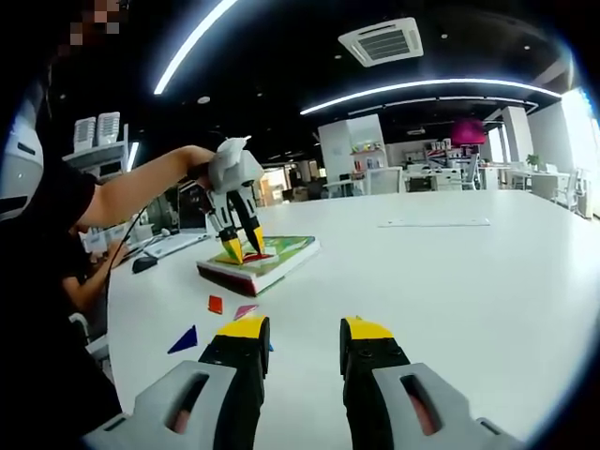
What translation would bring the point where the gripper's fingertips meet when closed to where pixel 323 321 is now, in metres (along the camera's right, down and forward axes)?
(0.011, 0.048, 0.072)

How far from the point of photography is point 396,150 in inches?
190.93

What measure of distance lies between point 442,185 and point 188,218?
3.214 metres

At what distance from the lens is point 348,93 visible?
3.234 meters

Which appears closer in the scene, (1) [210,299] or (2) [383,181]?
(1) [210,299]

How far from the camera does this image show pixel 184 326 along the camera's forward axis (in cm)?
21.0

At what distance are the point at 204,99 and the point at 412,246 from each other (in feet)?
12.282

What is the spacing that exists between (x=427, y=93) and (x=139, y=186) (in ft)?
17.217

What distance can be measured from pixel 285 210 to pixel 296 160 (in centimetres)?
441.2

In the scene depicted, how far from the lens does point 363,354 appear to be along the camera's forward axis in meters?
0.069

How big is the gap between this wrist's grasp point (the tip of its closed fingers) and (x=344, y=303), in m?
0.110

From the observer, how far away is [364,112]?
4.398 m

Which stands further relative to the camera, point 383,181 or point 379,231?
point 383,181

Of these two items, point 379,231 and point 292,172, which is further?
point 292,172

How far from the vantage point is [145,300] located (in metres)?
0.286

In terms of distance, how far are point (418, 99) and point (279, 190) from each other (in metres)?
4.382

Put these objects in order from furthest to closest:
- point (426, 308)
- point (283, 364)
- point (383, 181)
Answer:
point (383, 181), point (426, 308), point (283, 364)

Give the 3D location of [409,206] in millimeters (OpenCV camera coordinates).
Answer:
(375, -72, 632)

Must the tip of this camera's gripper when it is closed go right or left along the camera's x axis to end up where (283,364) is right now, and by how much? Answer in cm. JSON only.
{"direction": "left", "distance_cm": 2.9}

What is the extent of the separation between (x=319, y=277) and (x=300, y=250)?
8.0 cm

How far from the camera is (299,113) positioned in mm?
4084

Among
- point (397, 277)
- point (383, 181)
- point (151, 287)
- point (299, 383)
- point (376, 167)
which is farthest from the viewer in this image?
point (376, 167)

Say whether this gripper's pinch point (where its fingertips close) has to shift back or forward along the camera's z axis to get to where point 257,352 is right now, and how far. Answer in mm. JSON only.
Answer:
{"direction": "back", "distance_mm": 58}

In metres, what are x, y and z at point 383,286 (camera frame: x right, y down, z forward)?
(0.105, 0.078, 0.237)

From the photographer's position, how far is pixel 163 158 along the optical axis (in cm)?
27.4

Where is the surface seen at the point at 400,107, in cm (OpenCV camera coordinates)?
(257.1, -316.9, 408.7)

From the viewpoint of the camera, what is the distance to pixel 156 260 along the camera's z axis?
0.522 meters
